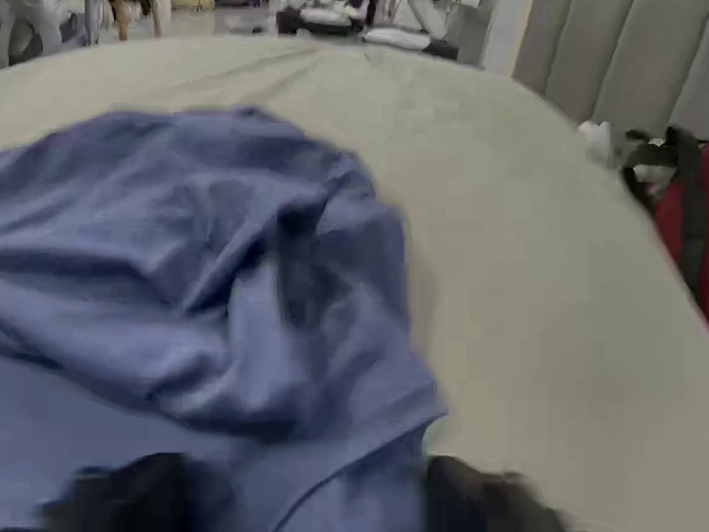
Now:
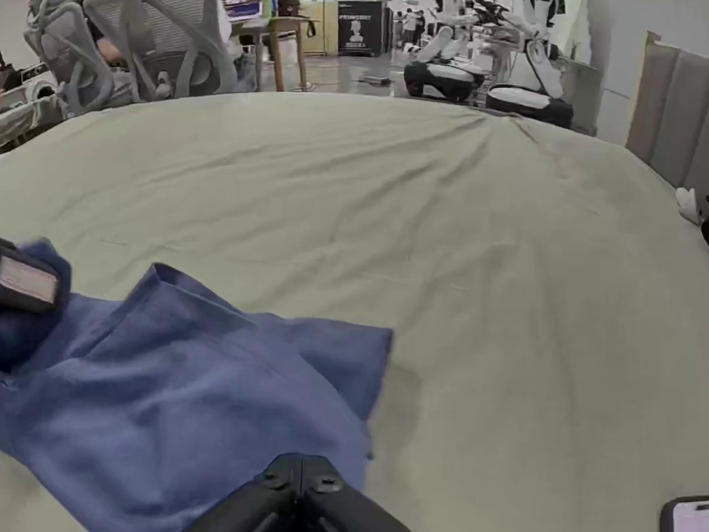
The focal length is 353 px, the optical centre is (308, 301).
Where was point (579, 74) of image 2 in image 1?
[468, 16]
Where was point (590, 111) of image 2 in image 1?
[477, 51]
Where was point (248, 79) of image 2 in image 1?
[76, 39]
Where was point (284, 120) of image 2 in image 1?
[55, 84]
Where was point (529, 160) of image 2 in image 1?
[362, 89]
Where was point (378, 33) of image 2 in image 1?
out of view
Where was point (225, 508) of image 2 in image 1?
on the gripper
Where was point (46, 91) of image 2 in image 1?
out of view
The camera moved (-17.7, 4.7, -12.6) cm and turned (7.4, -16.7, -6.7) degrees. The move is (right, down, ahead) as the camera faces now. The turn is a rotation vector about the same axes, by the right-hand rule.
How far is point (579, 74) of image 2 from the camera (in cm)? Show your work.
Same point in image 1: (468, 16)
Lens distortion: too large to triangulate
Depth: about 209.6 cm
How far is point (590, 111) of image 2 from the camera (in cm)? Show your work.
Same point in image 1: (477, 51)
Lens distortion: too large to triangulate
Depth: about 201.0 cm
